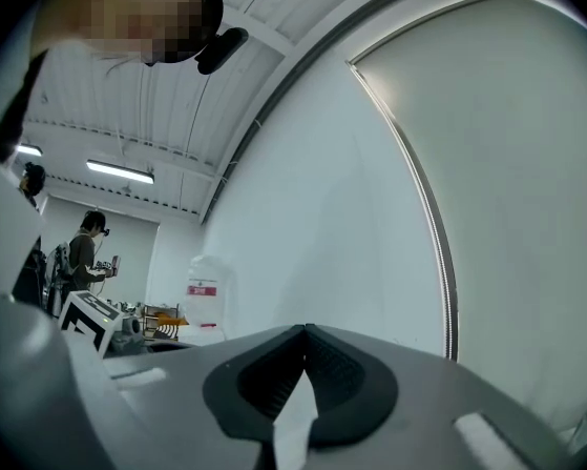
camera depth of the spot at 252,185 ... 110.6 cm.
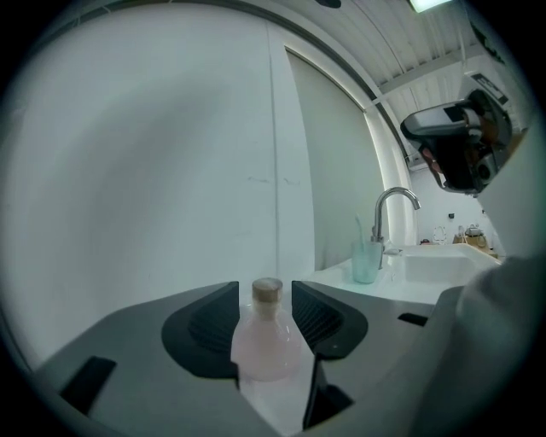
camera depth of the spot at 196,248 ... 16.2 cm.
